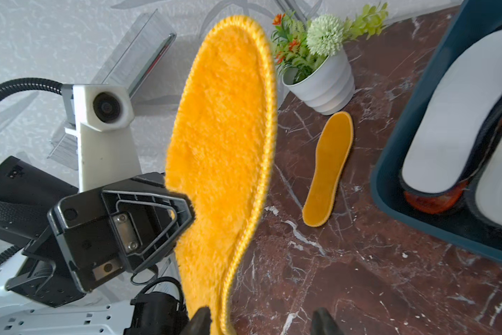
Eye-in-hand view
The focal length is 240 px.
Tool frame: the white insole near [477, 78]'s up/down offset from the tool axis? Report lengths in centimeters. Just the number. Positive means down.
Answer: -6.2
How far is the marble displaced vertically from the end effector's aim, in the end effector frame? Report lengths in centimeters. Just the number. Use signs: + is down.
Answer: +14.5
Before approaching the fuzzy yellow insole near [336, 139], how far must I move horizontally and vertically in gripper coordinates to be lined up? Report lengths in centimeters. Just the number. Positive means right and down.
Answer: +15.0, +5.4
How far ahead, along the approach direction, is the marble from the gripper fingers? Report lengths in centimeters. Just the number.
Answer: 10.0
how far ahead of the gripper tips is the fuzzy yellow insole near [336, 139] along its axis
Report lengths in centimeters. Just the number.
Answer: 39.8
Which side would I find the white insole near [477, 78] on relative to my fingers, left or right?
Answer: right
